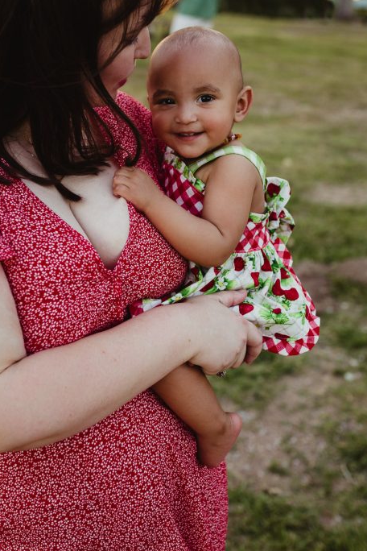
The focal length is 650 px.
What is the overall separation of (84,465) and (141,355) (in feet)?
0.86

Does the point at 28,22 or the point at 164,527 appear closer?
the point at 28,22

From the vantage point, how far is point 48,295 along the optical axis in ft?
3.62

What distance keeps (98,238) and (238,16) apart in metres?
34.7

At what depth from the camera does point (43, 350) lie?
1097 mm

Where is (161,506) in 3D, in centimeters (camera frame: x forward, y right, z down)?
(137, -5, 47)

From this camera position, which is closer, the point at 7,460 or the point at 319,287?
the point at 7,460

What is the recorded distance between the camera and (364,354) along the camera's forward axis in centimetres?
385

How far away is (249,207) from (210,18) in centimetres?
1032

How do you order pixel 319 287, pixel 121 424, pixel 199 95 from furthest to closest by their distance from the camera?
pixel 319 287
pixel 199 95
pixel 121 424

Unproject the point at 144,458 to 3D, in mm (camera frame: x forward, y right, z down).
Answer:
(1318, -79, 365)

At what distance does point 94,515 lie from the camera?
1280mm

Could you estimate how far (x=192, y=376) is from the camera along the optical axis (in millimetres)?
1383

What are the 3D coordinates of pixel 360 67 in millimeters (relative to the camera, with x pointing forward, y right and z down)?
(15724, 4359, -5111)

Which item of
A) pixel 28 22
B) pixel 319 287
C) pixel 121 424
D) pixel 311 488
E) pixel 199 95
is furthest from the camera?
pixel 319 287

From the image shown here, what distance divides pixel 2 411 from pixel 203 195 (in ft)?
2.51

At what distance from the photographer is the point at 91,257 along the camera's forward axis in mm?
1142

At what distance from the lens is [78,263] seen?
44.5 inches

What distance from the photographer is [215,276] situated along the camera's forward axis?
1.52 m

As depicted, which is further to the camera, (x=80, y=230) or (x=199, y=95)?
(x=199, y=95)

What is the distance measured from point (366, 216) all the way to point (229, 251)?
4.52 m

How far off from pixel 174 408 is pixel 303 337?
0.48 m

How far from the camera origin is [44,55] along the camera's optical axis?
1103 millimetres
